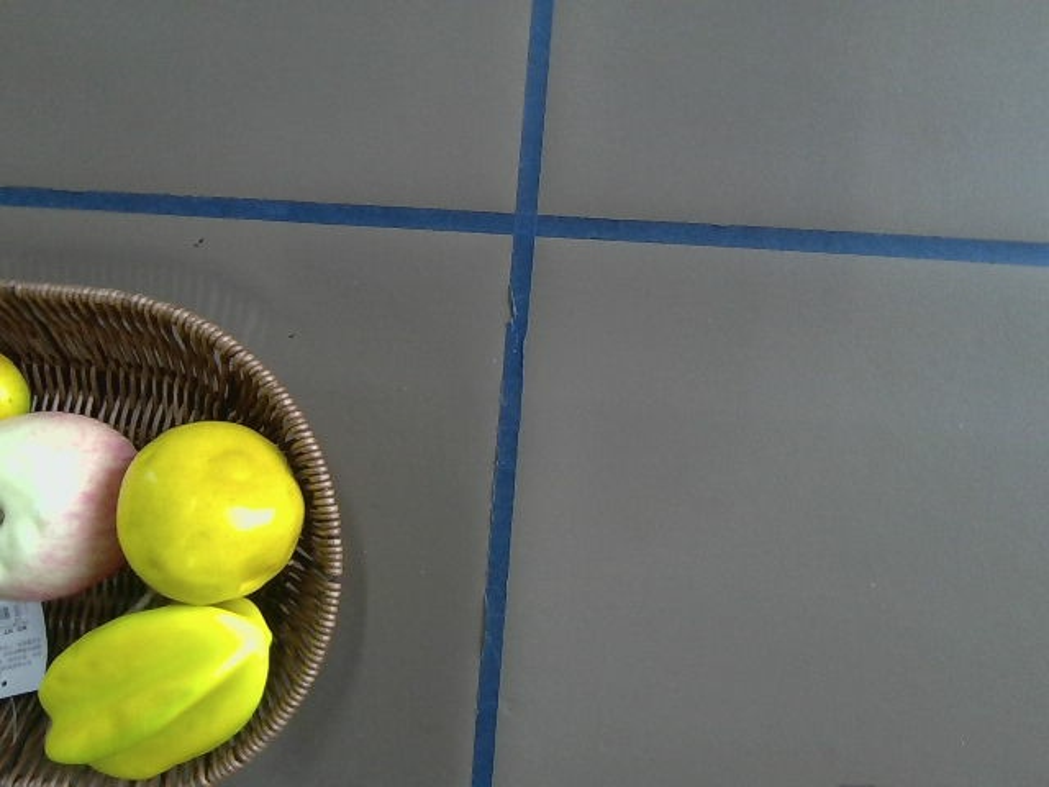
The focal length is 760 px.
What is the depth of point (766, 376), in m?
0.344
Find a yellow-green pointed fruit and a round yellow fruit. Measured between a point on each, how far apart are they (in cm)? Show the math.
Yellow-green pointed fruit: at (161, 684), depth ≈ 29.7 cm
Round yellow fruit: at (208, 504), depth ≈ 29.3 cm
Gap in the image plane ≈ 7.4 cm
Depth gap = 29.7 − 29.3 = 0.4 cm
Straight-line distance = √(gap in the image plane² + depth gap²) = √(7.4² + 0.4²) = 7.4 cm
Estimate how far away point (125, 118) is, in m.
0.369
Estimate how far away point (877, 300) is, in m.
0.338
